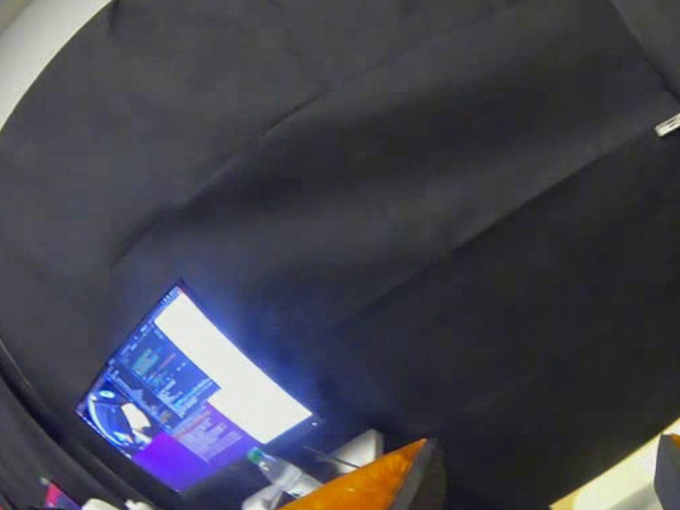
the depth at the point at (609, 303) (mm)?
720 mm
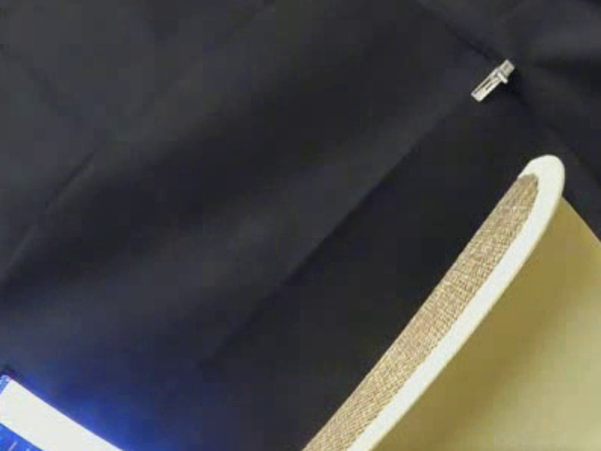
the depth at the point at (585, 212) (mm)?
825 mm
